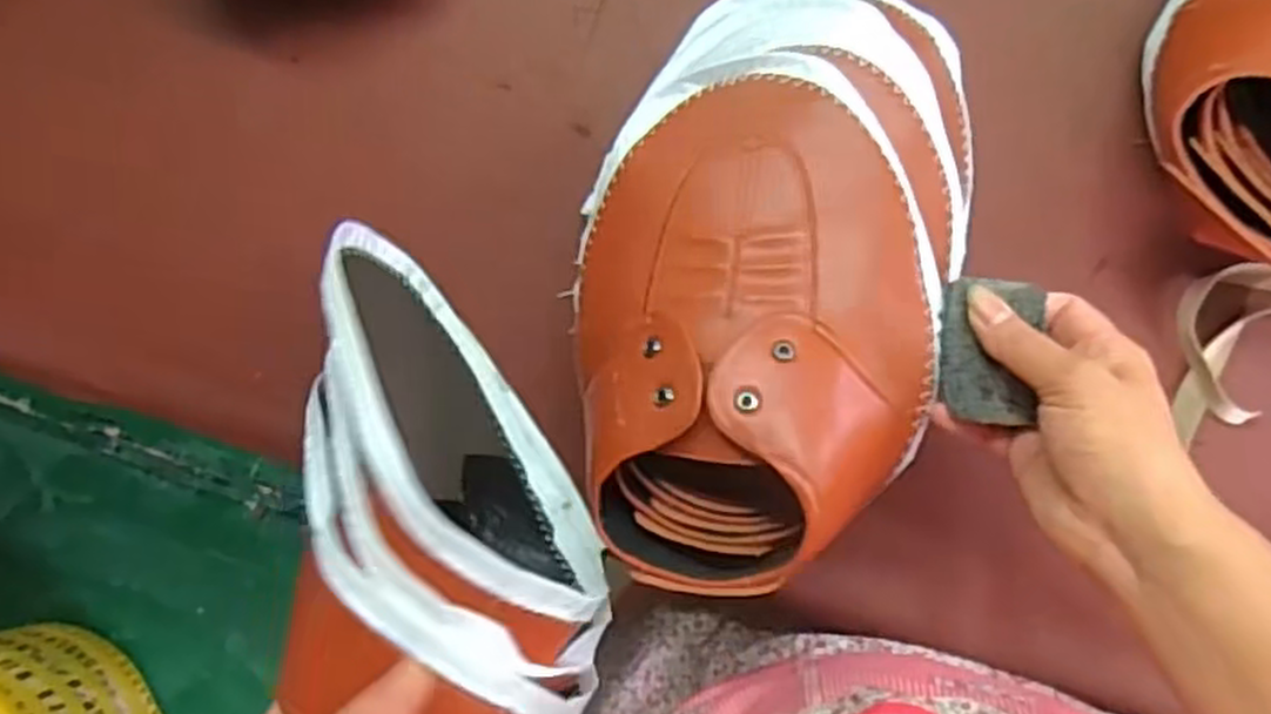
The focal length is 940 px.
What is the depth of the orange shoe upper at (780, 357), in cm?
44.2
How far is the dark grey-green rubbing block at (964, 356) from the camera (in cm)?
43.7
